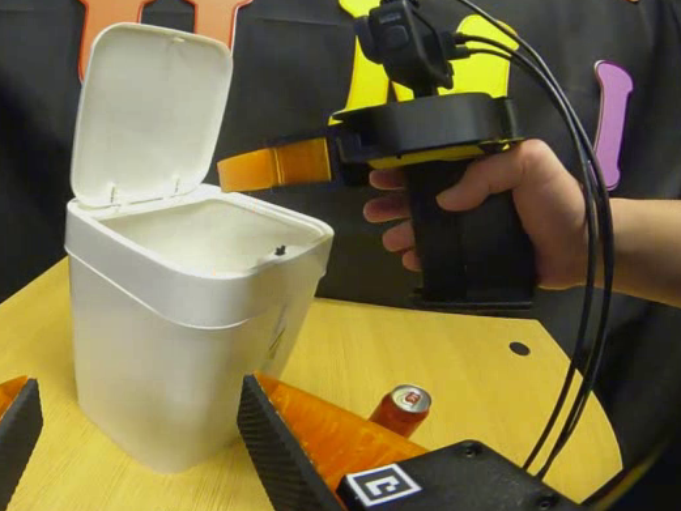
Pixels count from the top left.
**Which is the more distant of the pop can at <401, 408> and the garbage bin at <186, 333>?**
the pop can

**In this picture, how far from the camera is the surface at <143, 350>?**
273 mm

**When you look at this picture and think about how far things are from the camera, which would you say is nearer, the surface at <98, 394> or the surface at <209, 143>?**
the surface at <98, 394>

